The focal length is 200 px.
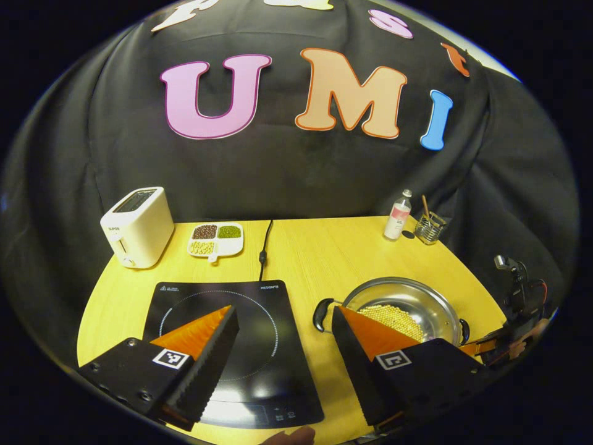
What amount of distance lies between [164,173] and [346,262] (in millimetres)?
585

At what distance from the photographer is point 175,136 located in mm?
412

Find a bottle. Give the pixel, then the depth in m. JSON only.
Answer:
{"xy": [397, 215], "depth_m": 0.561}

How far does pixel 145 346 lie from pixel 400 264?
0.594 metres

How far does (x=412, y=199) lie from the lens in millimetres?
731

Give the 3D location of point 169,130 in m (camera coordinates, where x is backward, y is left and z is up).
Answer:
(-0.396, 0.335, 0.284)

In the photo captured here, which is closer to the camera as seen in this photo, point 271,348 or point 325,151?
point 271,348

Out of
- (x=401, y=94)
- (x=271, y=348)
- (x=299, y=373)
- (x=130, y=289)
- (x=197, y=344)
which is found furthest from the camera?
(x=401, y=94)

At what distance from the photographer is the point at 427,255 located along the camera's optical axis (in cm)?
55.4

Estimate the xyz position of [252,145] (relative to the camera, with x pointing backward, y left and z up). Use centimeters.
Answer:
(-48.4, 11.4, 23.5)

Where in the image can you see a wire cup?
[429,227]

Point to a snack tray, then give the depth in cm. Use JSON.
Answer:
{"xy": [215, 240], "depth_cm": 50.6}

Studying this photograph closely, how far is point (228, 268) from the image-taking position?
0.438m

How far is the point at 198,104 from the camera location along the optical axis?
0.378 meters

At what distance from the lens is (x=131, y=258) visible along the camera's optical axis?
33.4 cm

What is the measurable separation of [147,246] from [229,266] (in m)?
0.210

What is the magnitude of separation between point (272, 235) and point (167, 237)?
31.1 cm

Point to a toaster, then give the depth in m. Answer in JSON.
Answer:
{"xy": [136, 226], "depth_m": 0.318}

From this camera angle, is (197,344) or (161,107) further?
(161,107)

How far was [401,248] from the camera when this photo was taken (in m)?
0.580

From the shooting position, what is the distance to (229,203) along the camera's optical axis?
1.881 ft

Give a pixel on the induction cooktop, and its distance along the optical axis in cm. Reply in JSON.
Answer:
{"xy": [263, 350], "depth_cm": 23.2}

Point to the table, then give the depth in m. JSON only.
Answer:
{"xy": [317, 253], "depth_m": 0.525}
